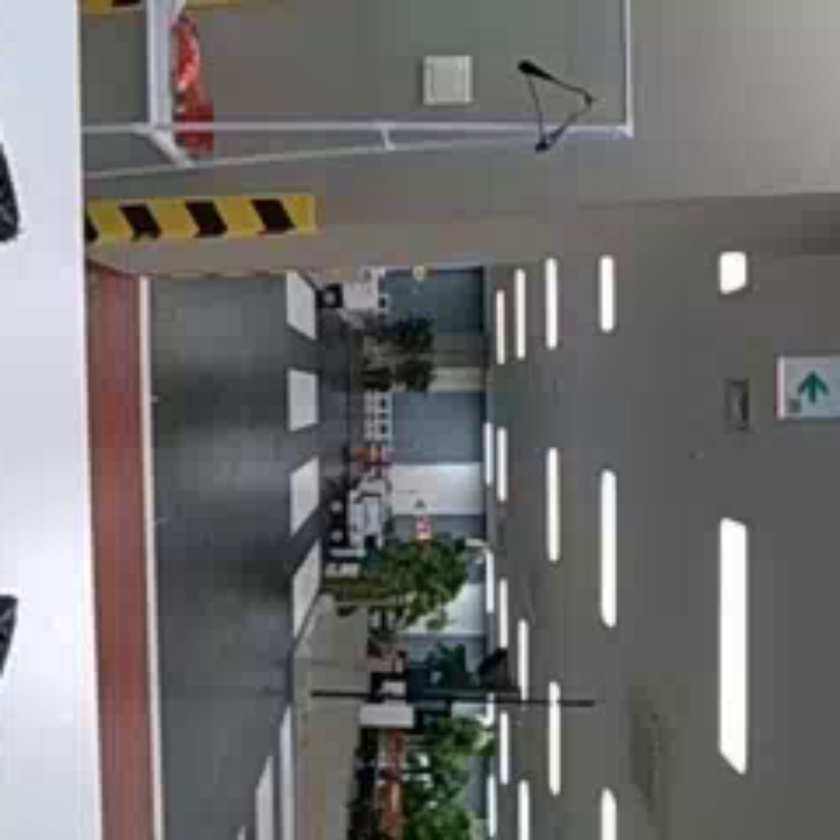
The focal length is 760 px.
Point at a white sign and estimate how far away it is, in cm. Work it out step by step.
Pixel: (813, 393)
Edge pixels: (817, 358), (817, 418)
Span in pixels = 418 − 358 = 60 px
Actual span ≈ 21.8 cm
Depth = focal length × actual span ÷ span in pixels = 760 × 21.8 ÷ 60 = 276.1 cm
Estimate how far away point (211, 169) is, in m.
2.047
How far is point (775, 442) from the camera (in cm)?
339.9
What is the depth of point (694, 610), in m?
4.379
